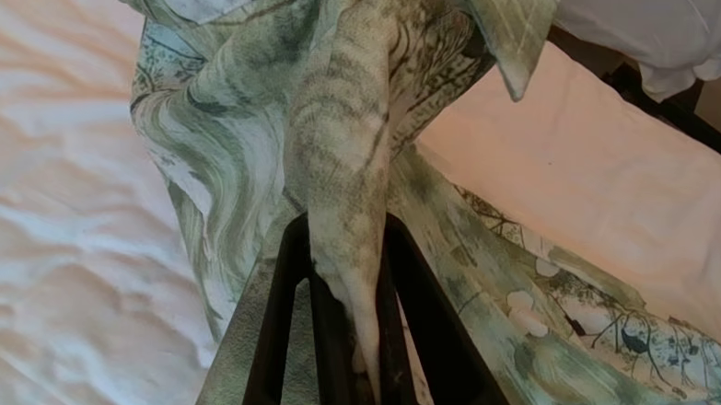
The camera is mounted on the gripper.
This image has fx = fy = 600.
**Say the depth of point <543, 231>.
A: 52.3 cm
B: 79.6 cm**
A

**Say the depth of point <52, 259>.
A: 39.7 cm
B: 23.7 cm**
A

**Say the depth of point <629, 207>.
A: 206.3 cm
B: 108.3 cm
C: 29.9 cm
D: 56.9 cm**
D

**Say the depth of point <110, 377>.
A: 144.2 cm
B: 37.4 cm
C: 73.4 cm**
B

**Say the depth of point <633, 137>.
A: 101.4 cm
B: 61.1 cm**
B

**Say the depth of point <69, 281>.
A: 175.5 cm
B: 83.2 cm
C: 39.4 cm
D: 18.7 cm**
C

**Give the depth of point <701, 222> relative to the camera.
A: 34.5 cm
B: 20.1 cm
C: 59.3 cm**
C

